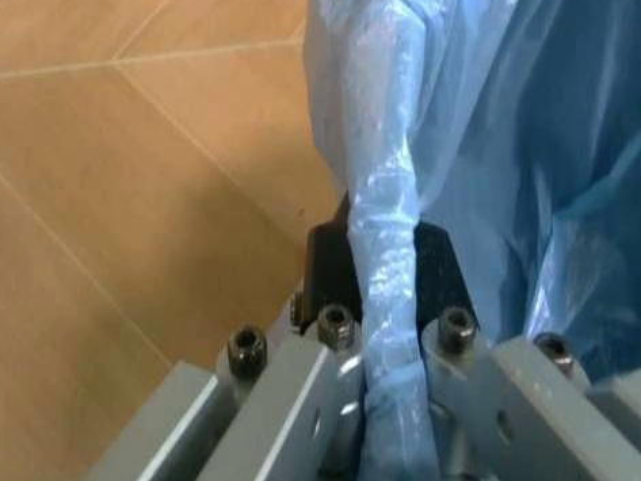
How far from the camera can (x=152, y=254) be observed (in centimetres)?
42.7

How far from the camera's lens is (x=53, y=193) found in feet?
1.443

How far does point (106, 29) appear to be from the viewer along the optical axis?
1.617 ft

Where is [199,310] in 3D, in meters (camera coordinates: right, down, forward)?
(-0.113, 0.049, 0.415)

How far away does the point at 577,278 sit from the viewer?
0.248 meters

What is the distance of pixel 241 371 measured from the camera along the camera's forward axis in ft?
0.305

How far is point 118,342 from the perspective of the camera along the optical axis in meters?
0.405

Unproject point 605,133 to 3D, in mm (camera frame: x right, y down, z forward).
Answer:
(145, -41, 214)

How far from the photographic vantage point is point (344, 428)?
96 millimetres

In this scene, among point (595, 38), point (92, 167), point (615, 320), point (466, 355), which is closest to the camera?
point (466, 355)

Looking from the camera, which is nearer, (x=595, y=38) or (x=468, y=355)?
(x=468, y=355)

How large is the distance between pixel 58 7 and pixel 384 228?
0.546m

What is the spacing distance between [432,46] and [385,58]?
0.017 metres

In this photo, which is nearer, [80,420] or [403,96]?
[403,96]

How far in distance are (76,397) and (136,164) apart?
0.174 meters

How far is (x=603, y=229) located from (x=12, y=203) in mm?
502

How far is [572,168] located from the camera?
0.230 metres

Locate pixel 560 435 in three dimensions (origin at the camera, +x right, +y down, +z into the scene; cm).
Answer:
(3.6, 2.2, 6.5)

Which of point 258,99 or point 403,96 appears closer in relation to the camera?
point 403,96

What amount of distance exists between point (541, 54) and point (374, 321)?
0.165 m

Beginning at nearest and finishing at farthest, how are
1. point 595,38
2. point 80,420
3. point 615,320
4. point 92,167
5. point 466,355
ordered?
point 466,355
point 595,38
point 615,320
point 80,420
point 92,167

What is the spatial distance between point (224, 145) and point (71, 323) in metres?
0.191

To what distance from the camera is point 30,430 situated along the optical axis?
383 millimetres
